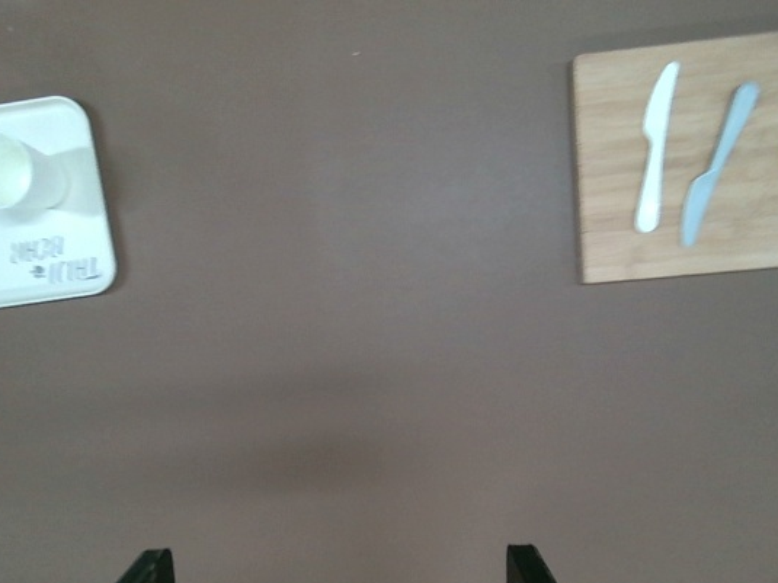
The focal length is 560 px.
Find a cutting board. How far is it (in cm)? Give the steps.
Position in the image: (768, 221)
Edge pixels: (701, 41), (721, 271)
Span in pixels = √((721 − 701)² + (271 − 41)²) = 231 px
Actual span ≈ 24.0 cm
Distance = focal length × actual span / span in pixels = 560 × 24.0 / 231 = 58.2 cm
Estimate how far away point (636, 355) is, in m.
0.633
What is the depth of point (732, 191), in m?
0.596
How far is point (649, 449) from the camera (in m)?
0.647
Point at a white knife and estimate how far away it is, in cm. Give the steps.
Position in the image: (660, 101)
Edge pixels: (643, 232), (664, 67)
Span in pixels = √((664 − 643)² + (232 − 67)²) = 166 px
Actual span ≈ 17.0 cm
Distance = focal length × actual span / span in pixels = 560 × 17.0 / 166 = 57.3 cm
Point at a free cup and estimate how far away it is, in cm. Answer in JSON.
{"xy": [5, 173], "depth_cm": 59.6}
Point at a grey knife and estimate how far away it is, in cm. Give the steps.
Position in the image: (703, 185)
Edge pixels: (680, 241), (750, 82)
Span in pixels = √((750 − 680)² + (241 − 82)²) = 174 px
Actual span ≈ 17.2 cm
Distance = focal length × actual span / span in pixels = 560 × 17.2 / 174 = 55.4 cm
